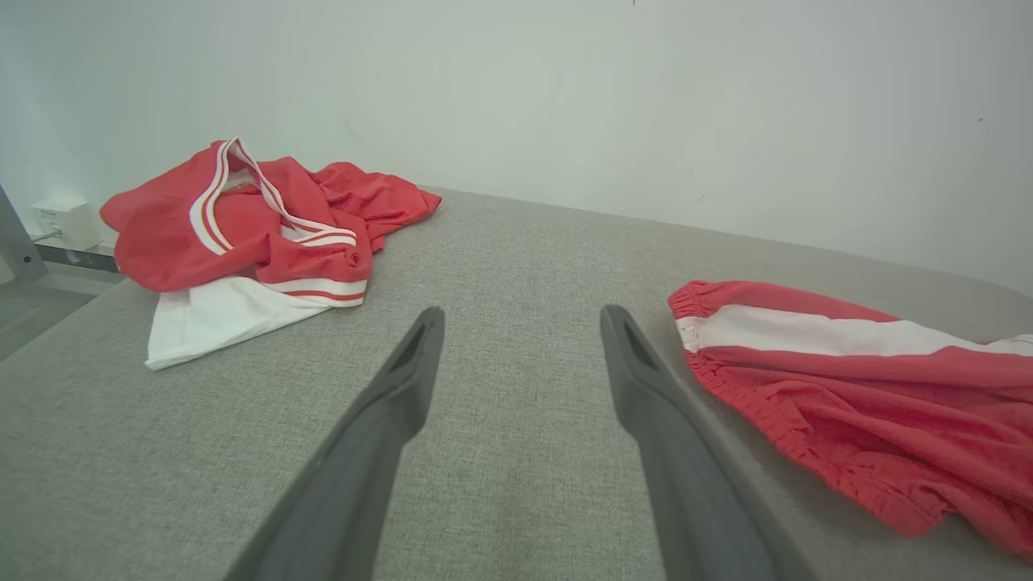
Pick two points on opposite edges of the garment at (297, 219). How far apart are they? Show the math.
True span ≈ 23.7 cm
Edges: (127, 275), (410, 183)
Span in pixels = sqrt((410 - 127)^2 + (275 - 183)^2) = 298 px
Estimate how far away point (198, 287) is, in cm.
25.3
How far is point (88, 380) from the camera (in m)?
0.210
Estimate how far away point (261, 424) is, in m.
0.202
